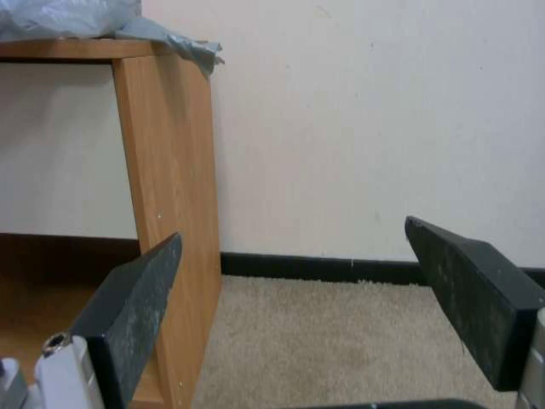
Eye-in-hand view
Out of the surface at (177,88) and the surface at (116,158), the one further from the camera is the surface at (177,88).
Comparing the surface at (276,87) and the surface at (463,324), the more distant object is the surface at (276,87).
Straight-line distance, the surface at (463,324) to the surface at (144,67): 33.4 centimetres.
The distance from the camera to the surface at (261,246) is 75.2 centimetres.
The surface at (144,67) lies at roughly 30.8 centimetres from the camera.
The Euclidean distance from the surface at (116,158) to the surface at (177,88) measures 14.1 centimetres.
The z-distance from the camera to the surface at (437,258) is 10.5 centimetres.
